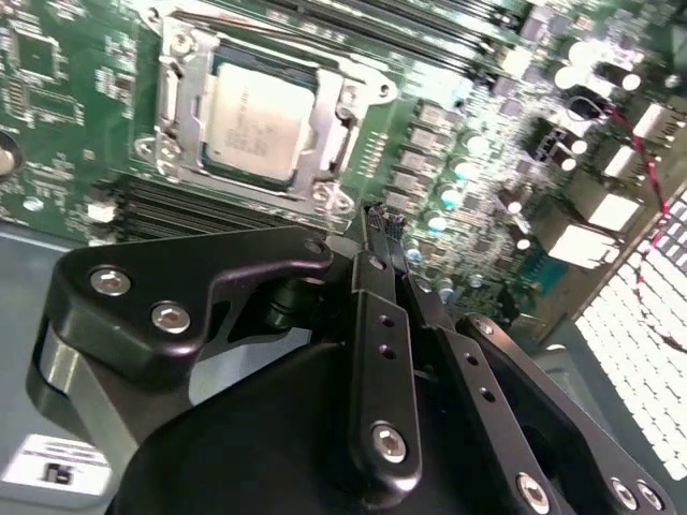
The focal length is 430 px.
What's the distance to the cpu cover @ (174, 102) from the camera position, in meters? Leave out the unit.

0.174

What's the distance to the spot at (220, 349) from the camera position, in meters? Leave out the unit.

0.100

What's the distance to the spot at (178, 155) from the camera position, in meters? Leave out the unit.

0.186

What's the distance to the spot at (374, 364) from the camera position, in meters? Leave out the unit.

0.079

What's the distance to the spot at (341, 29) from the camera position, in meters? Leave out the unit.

0.162

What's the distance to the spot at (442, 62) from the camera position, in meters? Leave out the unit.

0.168

